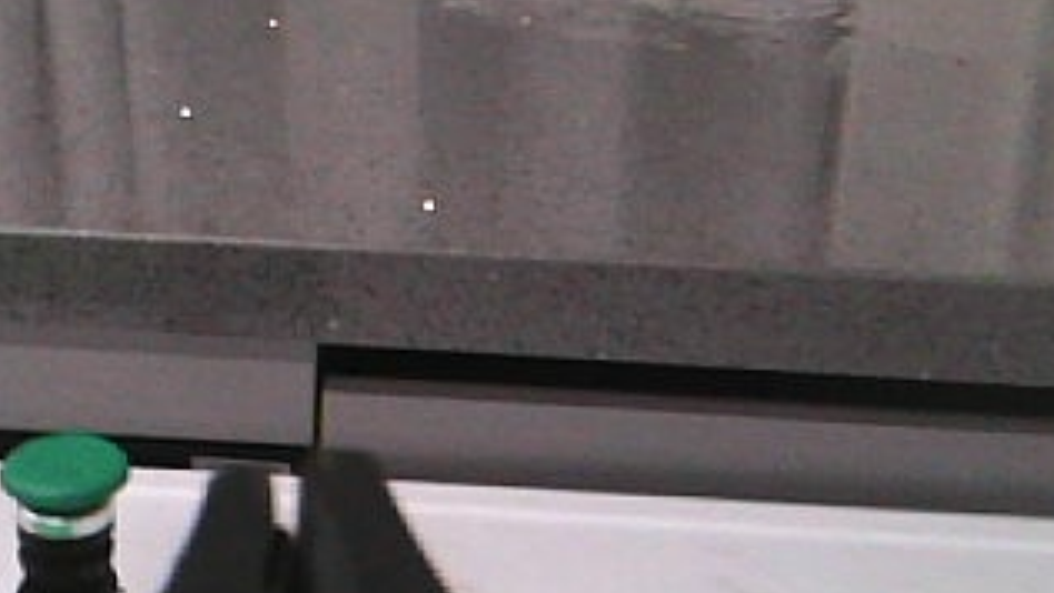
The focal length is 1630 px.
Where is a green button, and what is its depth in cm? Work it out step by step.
Location: (65, 474)
Endpoints: (1, 474), (125, 474)
Size in pixels = 125 − 1 = 124 px
True size ≈ 3.5 cm
Distance from the camera = focal length × true size / size in pixels = 1630 × 3.5 / 124 = 46.0 cm
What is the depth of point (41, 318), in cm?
61.8
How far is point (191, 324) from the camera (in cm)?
61.3
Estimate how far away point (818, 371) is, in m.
0.618
